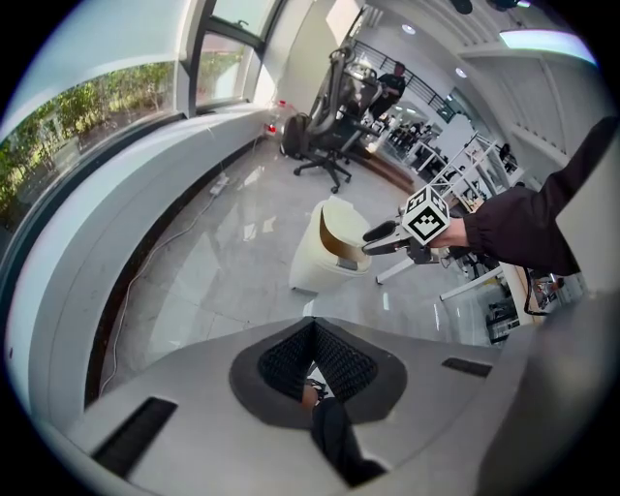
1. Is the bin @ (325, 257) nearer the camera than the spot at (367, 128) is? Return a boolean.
True
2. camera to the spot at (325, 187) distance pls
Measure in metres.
1.315 m
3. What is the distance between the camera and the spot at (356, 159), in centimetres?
202.9 cm
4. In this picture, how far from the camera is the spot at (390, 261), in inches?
43.6 in
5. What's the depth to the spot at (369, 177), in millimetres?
1921 mm
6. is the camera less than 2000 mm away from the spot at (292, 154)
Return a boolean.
True
